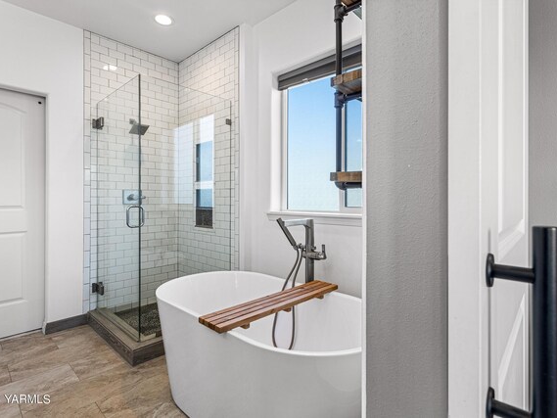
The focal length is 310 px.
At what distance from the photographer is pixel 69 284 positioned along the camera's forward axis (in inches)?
110

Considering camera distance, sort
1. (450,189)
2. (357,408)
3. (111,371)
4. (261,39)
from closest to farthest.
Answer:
(450,189), (357,408), (111,371), (261,39)

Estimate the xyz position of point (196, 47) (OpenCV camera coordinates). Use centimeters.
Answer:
(-83, -162, 315)

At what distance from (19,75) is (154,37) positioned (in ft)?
3.77

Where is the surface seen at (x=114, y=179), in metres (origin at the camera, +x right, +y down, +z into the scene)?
(-1.45, -0.26, 2.76)

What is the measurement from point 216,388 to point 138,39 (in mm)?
3065

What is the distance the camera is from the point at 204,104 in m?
2.86

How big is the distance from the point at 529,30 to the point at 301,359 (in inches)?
53.1

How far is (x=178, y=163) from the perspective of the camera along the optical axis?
270 cm

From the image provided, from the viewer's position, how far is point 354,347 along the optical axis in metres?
1.77

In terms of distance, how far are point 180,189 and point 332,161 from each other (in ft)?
4.30

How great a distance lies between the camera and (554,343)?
0.35 m

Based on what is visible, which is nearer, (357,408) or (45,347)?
(357,408)

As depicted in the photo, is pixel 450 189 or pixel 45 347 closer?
pixel 450 189

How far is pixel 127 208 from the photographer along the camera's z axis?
2.63 m

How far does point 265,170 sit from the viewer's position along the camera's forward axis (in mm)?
2711

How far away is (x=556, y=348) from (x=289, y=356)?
3.29 ft

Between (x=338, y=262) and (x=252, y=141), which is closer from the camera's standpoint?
(x=338, y=262)

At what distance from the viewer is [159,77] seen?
3314 mm

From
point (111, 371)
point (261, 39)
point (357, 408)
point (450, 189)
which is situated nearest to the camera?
point (450, 189)

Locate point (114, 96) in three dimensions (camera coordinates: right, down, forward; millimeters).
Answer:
(-1458, -998, 2779)

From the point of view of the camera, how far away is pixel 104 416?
5.51ft

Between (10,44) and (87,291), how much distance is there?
2.14m
